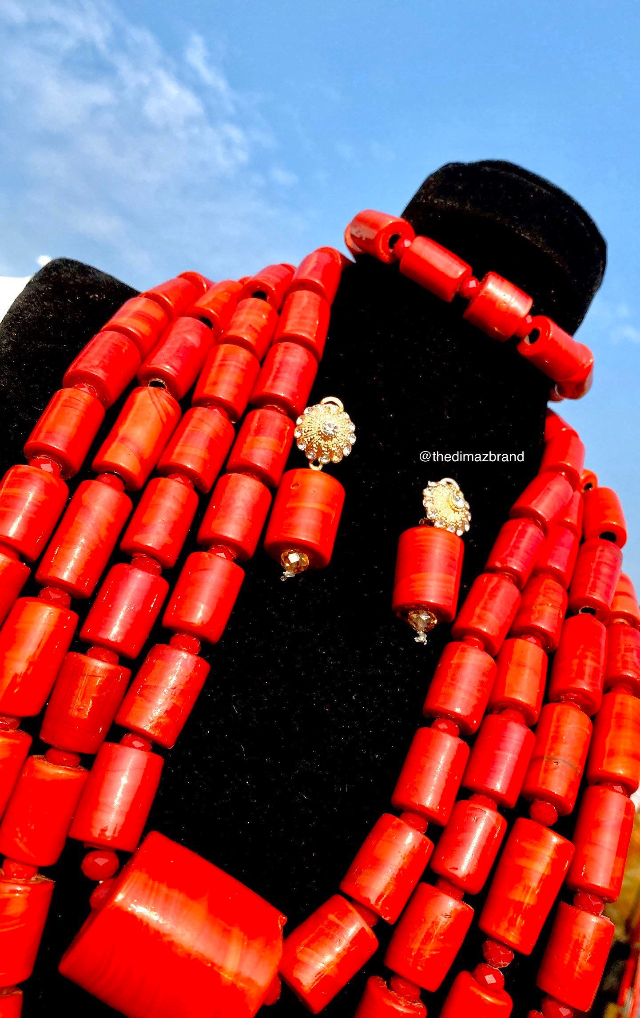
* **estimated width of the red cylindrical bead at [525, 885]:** 1.3 centimetres
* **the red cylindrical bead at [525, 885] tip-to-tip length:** 2.5 centimetres
